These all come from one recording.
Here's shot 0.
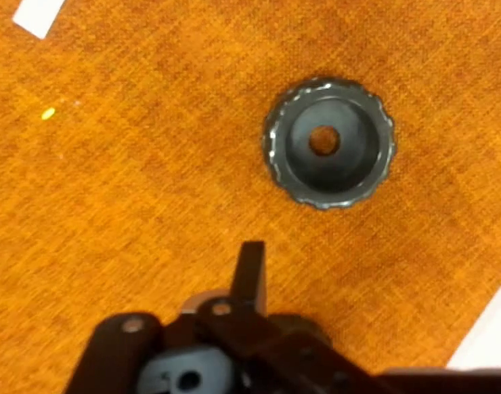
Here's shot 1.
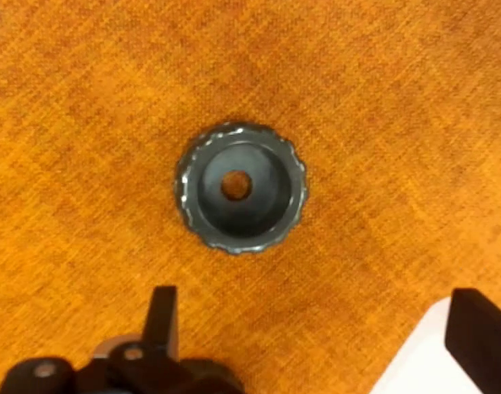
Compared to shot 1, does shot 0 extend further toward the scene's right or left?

left

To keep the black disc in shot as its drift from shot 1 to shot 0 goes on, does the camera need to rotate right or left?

right

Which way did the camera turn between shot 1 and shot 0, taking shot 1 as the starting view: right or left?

left

